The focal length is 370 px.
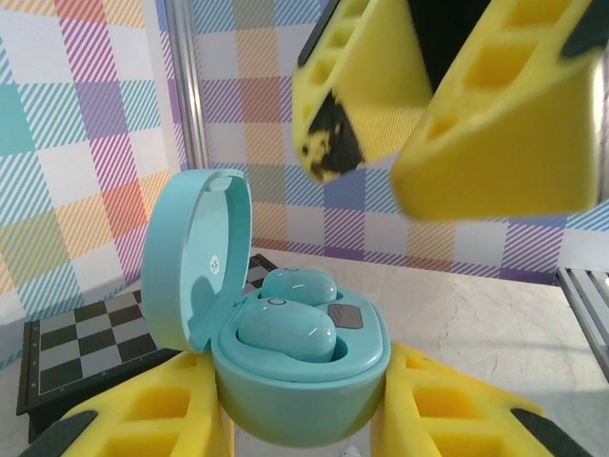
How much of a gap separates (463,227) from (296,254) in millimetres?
326

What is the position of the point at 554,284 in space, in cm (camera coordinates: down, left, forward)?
(9.7, -45.4, 65.8)

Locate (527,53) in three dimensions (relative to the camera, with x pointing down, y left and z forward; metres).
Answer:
(-0.032, -0.041, 0.067)

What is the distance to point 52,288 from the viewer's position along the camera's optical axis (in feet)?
1.868

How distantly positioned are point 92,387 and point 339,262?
45.3 centimetres

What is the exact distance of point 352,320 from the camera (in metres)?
0.085

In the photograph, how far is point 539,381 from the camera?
0.424 meters

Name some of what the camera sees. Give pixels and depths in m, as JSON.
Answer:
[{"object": "open teal charging case", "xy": [304, 400], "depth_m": 0.065}]

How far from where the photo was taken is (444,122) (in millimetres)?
71

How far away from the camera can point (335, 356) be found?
0.258 feet

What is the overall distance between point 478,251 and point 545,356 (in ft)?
0.908

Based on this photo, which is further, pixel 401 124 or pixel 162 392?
pixel 401 124

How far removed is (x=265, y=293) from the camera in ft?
0.319

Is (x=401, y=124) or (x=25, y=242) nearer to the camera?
(x=401, y=124)

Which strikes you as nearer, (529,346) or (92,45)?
(529,346)

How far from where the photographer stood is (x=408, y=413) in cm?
6.2

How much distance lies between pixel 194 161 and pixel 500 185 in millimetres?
833

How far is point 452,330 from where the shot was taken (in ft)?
1.689
